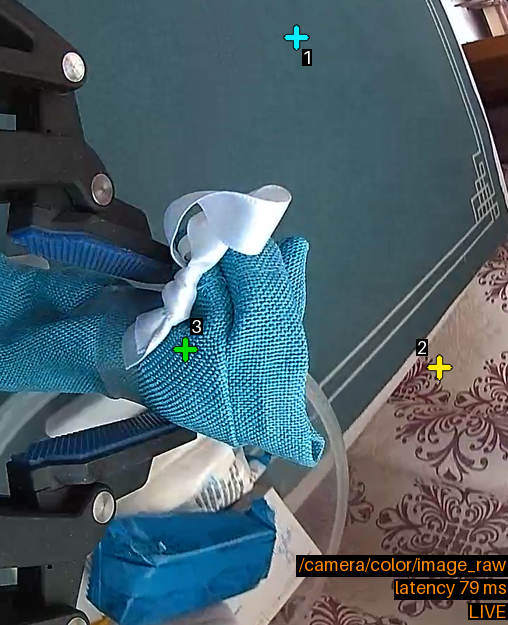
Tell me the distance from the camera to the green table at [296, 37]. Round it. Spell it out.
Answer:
twenty-five centimetres
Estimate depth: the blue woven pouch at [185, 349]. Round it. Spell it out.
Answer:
nine centimetres
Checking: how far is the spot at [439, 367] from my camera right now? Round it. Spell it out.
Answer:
forty-five centimetres
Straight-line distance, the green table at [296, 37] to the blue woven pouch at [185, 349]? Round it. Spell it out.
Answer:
twenty-five centimetres
